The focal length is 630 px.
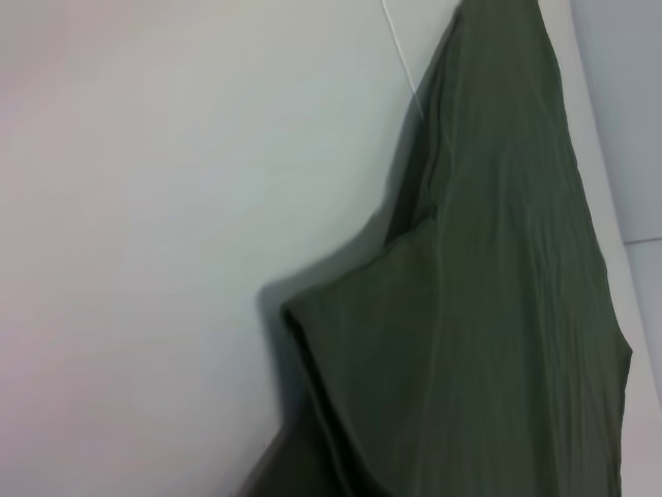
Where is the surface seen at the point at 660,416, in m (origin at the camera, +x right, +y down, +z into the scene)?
(0.535, 0.261, 1.012)

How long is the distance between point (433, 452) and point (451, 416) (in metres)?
0.03

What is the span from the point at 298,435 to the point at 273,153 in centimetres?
9.1

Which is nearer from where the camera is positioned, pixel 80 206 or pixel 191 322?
pixel 80 206

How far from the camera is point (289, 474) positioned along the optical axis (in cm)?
18.9

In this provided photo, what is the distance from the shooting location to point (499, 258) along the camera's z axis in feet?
1.32

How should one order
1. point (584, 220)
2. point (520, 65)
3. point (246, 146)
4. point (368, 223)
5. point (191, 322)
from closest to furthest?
point (191, 322)
point (246, 146)
point (368, 223)
point (520, 65)
point (584, 220)

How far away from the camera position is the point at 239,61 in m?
0.20

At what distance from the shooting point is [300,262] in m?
0.21

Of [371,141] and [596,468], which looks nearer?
[371,141]

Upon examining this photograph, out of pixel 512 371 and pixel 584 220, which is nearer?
pixel 512 371

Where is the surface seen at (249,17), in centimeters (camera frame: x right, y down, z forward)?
(-2.4, -7.7, 20.8)

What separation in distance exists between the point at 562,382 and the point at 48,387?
44.4 cm

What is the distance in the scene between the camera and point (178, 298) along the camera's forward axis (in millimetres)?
165

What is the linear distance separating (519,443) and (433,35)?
247 mm

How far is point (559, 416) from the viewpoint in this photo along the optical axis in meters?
0.47

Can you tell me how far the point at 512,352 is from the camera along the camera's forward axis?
0.40 m

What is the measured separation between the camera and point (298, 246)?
215mm

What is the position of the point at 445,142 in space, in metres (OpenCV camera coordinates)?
(0.064, -0.058, 0.332)

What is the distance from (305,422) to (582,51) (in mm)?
765

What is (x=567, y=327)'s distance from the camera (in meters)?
0.53

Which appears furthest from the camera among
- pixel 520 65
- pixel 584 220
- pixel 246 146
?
pixel 584 220

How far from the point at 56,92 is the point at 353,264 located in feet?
0.44
